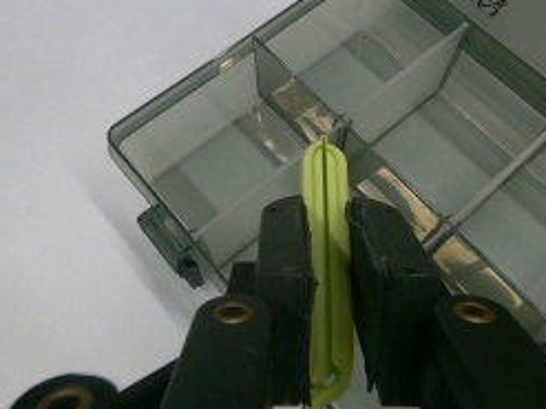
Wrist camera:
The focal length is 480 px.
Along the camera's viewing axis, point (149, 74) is 222 mm out.
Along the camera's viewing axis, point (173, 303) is 181 mm out.
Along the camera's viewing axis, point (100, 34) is 231 mm out.
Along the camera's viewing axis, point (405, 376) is 77 mm out.
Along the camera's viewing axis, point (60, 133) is 211 mm out.
